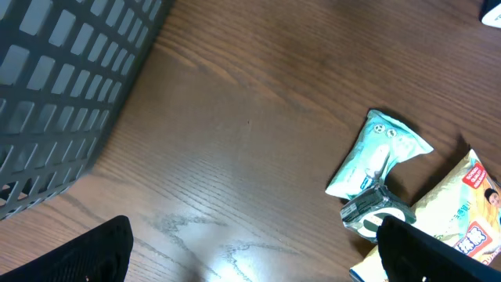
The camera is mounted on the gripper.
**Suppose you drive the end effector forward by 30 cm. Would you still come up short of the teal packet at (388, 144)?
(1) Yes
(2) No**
(2) No

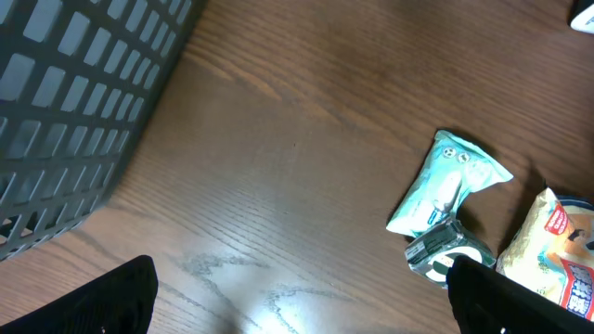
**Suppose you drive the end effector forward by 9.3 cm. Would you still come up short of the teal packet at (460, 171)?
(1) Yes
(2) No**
(1) Yes

